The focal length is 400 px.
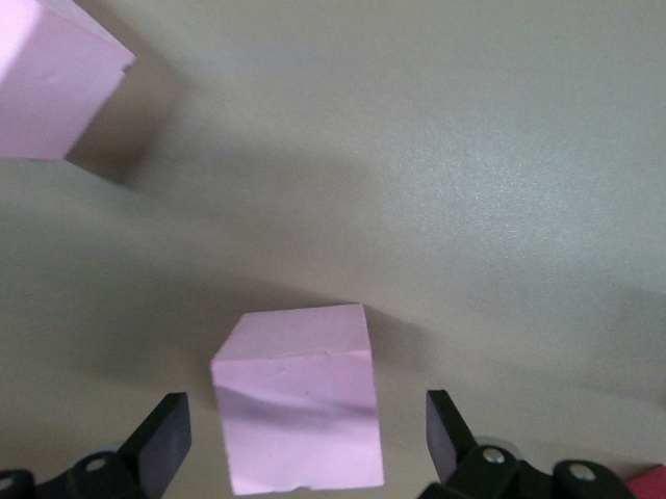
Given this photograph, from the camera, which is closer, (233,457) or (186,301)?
(233,457)

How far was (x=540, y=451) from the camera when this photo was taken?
22.4 cm

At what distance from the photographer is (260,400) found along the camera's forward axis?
157mm

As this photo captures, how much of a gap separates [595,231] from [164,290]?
0.734ft

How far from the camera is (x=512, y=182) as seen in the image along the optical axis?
199 mm

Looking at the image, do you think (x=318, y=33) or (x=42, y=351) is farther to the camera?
(x=42, y=351)

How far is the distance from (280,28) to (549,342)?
0.687 feet

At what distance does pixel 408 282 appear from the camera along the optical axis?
0.682 feet

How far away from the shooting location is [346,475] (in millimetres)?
162

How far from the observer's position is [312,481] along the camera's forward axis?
16.2cm

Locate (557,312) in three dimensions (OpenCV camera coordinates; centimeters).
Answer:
(11.7, 3.2, 21.0)

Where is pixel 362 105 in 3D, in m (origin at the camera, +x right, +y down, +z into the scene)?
(0.013, -0.070, 0.193)

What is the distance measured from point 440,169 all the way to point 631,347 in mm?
141

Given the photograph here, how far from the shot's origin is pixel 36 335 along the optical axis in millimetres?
212

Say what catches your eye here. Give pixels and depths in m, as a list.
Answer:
- pale pink block (299, 409): 0.157 m

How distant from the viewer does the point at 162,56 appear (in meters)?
0.191

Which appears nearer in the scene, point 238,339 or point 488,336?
point 238,339

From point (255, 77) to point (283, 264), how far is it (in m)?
0.092
